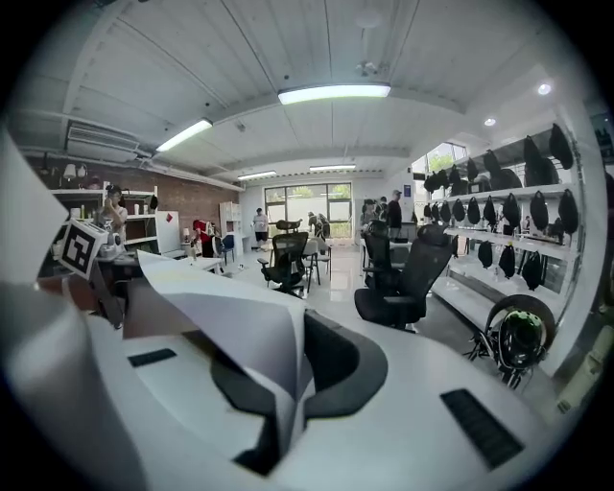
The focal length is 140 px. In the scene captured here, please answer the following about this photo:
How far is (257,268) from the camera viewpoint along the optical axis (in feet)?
11.46

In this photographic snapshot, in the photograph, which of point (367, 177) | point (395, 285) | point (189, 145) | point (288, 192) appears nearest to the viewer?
point (395, 285)

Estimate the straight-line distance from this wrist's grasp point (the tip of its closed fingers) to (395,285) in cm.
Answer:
157.9

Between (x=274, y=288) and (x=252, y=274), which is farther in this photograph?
(x=252, y=274)

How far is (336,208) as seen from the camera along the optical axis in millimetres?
4919

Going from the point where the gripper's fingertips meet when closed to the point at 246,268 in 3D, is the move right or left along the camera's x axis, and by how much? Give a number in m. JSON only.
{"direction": "left", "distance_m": 1.519}

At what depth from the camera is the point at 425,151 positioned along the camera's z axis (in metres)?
2.29

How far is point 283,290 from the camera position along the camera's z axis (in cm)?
205.8

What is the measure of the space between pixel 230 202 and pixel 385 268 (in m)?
4.86

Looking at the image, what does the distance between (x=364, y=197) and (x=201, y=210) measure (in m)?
5.21

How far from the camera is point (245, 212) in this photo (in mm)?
5412

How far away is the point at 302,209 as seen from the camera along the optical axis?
16.747 ft

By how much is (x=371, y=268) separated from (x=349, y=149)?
9.712 feet

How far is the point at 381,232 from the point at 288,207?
4240 mm

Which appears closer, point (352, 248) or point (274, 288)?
point (274, 288)

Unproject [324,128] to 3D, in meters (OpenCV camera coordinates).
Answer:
(0.332, -2.054, 2.258)

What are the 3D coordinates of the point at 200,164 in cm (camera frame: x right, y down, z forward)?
(-291.2, -206.6, 316.7)

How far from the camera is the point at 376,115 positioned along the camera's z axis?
1.77 m

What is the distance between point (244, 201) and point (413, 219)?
6419mm

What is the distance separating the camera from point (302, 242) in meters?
1.85

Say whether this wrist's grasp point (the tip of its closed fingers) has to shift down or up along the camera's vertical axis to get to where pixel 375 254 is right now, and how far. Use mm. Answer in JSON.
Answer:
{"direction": "down", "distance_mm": 107}

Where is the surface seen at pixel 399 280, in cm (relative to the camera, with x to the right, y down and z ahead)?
(92.7, 40.5, 127.3)

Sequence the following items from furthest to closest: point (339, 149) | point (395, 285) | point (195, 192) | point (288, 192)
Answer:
point (288, 192) > point (195, 192) > point (339, 149) > point (395, 285)

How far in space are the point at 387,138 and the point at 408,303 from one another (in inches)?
125.53

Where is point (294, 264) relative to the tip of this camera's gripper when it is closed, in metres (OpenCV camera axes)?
(-0.154, 0.257, 1.721)

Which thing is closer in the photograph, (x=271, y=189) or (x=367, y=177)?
(x=367, y=177)

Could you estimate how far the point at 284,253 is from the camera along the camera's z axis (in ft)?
5.72
